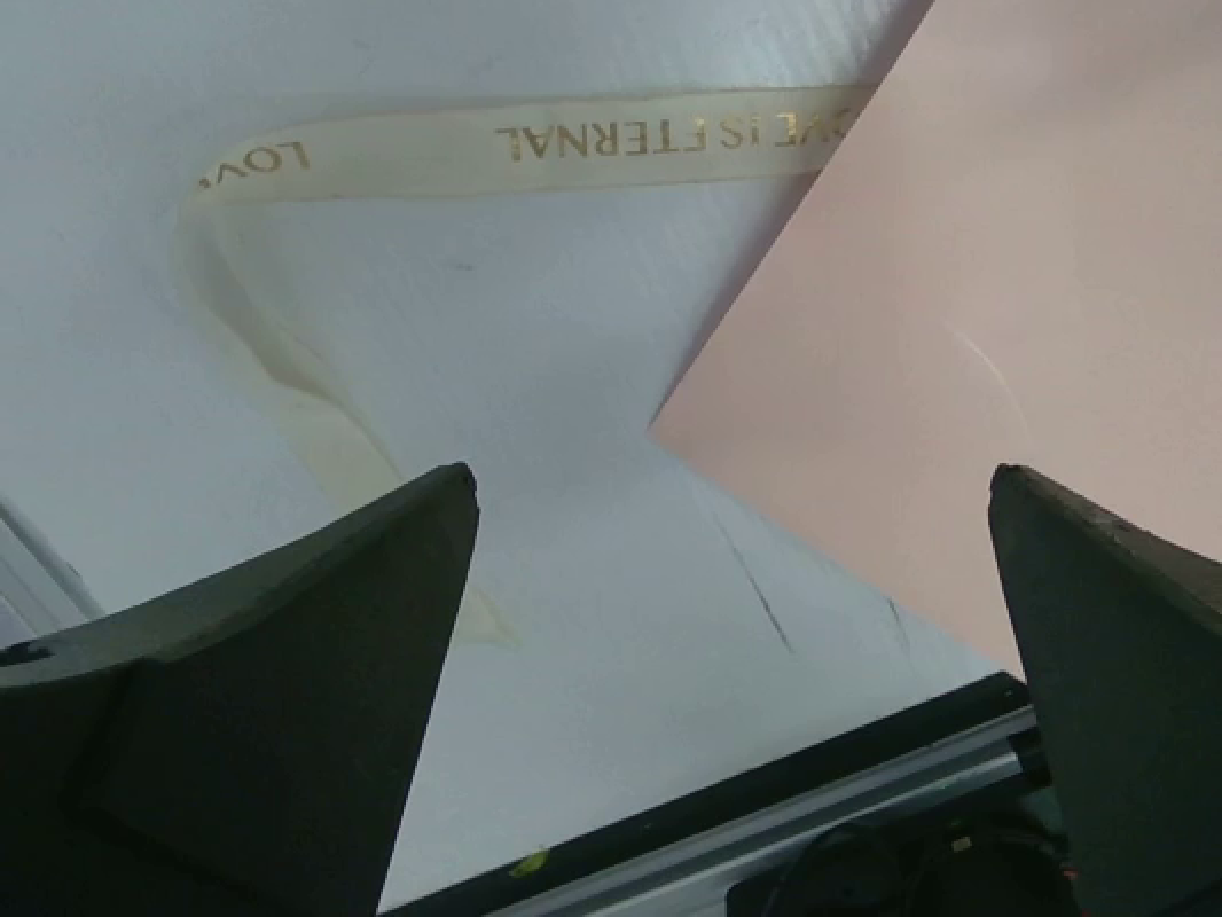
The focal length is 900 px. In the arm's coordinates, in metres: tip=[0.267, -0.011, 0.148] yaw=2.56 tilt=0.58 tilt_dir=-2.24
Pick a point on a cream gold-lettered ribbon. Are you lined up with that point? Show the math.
Cream gold-lettered ribbon: at (771, 131)
Spot straight below the gripper: (709, 306)
Gap right in the image ≈ 0.019 m
Gap up in the image ≈ 0.051 m
Image right, in the arm's axes = (cos(yaw), sin(yaw)) = (cos(2.56), sin(2.56)) = (-0.836, 0.549)
Image up, in the arm's axes = (-sin(yaw), cos(yaw)) = (-0.549, -0.836)
Move = gap right · image right + gap up · image up = 0.019 · (-0.836, 0.549) + 0.051 · (-0.549, -0.836) = (-0.044, -0.032) m
Goal = tip + move = (0.267, -0.011) + (-0.044, -0.032) = (0.223, -0.043) m
Length of the move = √((-0.044)² + (-0.032)²) = 0.054 m
Lined up (within 0.02 m)? 0.054 ≥ 0.02, so no
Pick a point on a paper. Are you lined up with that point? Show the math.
Paper: at (1133, 239)
Spot straight below the gripper: (709, 306)
Gap right in the image ≈ 0.128 m
Gap up in the image ≈ 0.020 m
Image right, in the arm's axes = (cos(yaw), sin(yaw)) = (cos(2.56), sin(2.56)) = (-0.836, 0.549)
Image up, in the arm's axes = (-sin(yaw), cos(yaw)) = (-0.549, -0.836)
Move = gap right · image right + gap up · image up = 0.128 · (-0.836, 0.549) + 0.020 · (-0.549, -0.836) = (-0.118, 0.054) m
Goal = tip + move = (0.267, -0.011) + (-0.118, 0.054) = (0.149, 0.043) m
Length of the move = √((-0.118)² + 0.054²) = 0.130 m
Lined up (within 0.02 m)? 0.130 ≥ 0.02, so no
